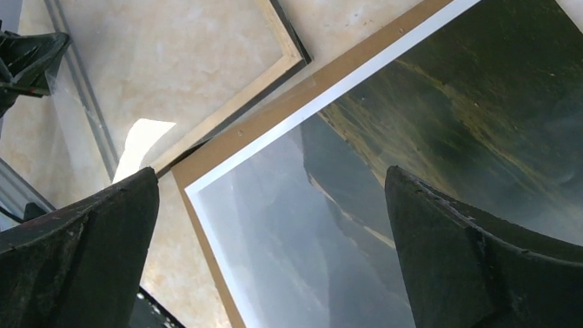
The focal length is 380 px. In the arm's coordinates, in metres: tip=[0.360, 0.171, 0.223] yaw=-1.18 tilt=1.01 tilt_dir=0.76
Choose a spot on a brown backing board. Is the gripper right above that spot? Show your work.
Brown backing board: at (348, 58)
Going straight down, the gripper lands at: (394, 156)
Offset right in the image ≈ -0.039 m
Offset up in the image ≈ 0.089 m
Image right, in the arm's axes = (cos(yaw), sin(yaw)) = (cos(-1.18), sin(-1.18)) = (0.381, -0.925)
Image up, in the arm's axes = (-sin(yaw), cos(yaw)) = (0.925, 0.381)
Move = offset right · image right + offset up · image up = -0.039 · (0.381, -0.925) + 0.089 · (0.925, 0.381) = (0.067, 0.070) m
Goal = tip + move = (0.360, 0.171) + (0.067, 0.070) = (0.427, 0.241) m
Distance to move = √(0.067² + 0.070²) = 0.097 m
Lined up (within 0.02 m)? 0.097 ≥ 0.02, so no
